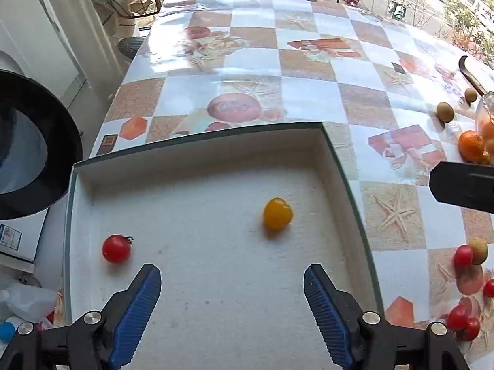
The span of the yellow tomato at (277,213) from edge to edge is 2.1cm.
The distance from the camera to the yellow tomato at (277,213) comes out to 17.2cm.
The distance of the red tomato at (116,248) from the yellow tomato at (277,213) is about 12.0cm.
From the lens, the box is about 16.1cm away.
